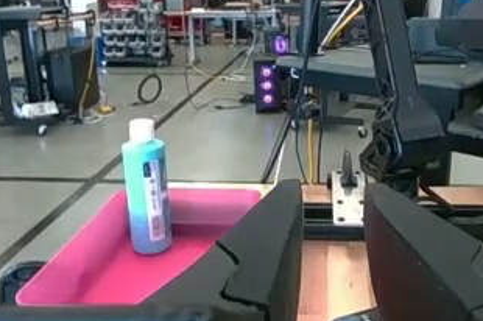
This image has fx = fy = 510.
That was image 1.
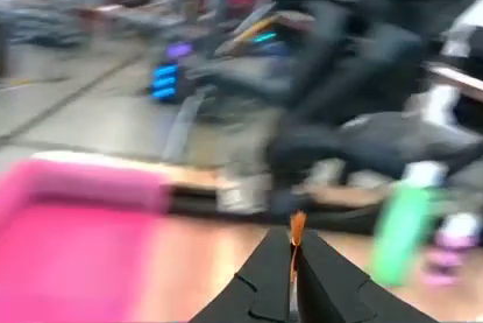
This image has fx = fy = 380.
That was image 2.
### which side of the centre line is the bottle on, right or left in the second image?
right

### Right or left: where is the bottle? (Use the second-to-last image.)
left

